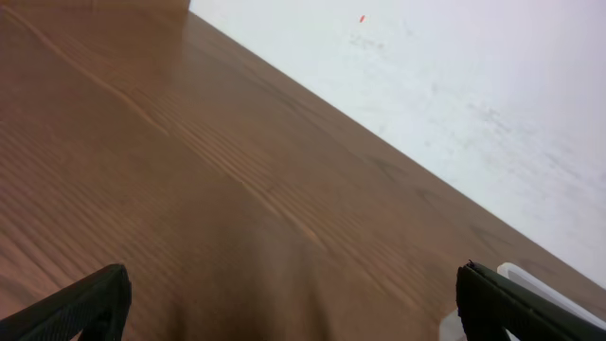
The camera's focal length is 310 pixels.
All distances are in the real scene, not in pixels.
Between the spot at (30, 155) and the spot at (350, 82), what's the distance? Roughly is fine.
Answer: Close to 19 in.
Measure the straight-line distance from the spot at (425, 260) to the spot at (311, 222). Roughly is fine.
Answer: Straight line: 6 in.
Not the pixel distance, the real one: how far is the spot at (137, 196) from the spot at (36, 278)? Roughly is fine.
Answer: Roughly 4 in in a straight line.
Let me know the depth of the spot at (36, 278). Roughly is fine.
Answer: I'd estimate 8 in.
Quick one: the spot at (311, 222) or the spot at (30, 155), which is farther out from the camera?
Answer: That's the spot at (311, 222).
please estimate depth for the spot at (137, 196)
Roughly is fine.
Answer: I'd say 11 in.
